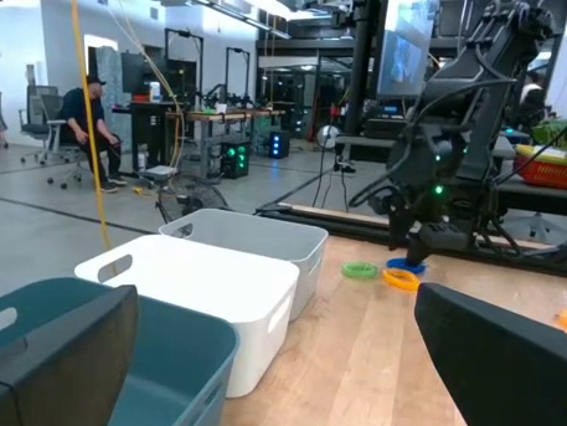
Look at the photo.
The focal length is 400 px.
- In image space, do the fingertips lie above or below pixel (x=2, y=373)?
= Above.
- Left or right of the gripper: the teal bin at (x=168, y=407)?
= left
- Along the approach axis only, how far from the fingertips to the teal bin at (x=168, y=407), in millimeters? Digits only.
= 157
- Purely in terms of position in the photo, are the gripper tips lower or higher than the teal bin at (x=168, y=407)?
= Higher.
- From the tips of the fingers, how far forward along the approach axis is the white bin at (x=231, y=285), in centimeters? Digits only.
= 31
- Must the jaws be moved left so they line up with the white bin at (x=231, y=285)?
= Yes.
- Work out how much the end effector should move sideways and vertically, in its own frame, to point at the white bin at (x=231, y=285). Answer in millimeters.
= left: 17, down: 159
